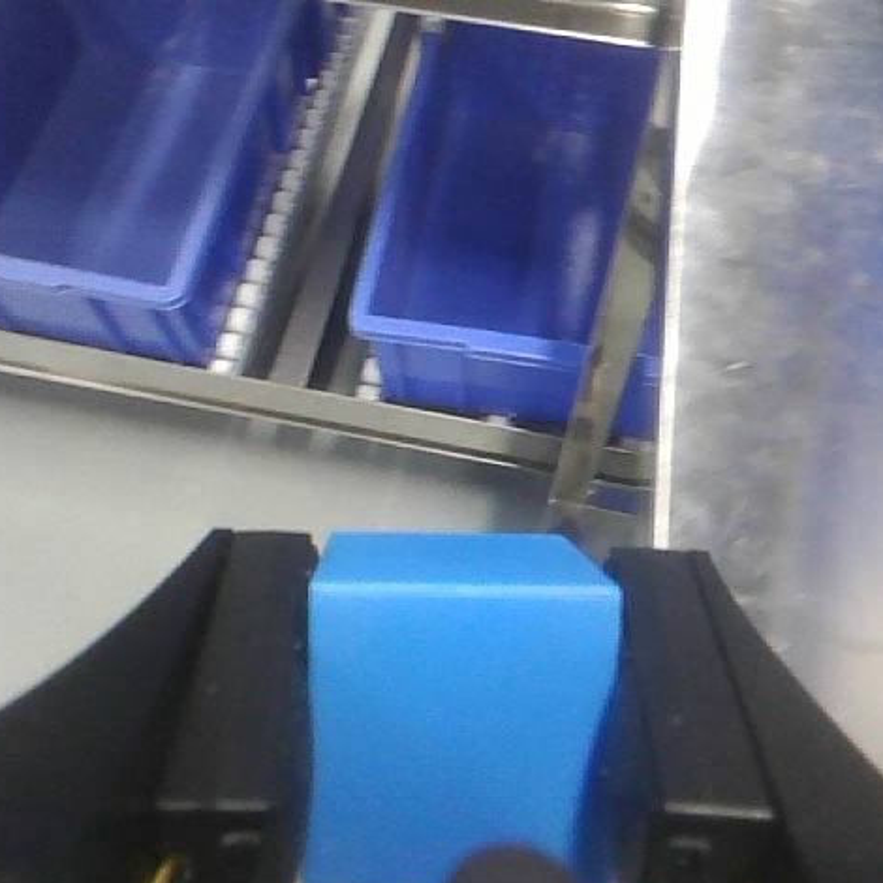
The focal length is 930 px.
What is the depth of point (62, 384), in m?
1.122
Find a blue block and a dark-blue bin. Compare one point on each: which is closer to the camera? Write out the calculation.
Blue block: pixel (466, 649), depth ≈ 10.3 cm
Dark-blue bin: pixel (70, 186), depth ≈ 103.0 cm
Compare the depths: 10.3 < 103.0
Closer: blue block
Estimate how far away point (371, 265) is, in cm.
80.8
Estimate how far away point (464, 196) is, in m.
1.089
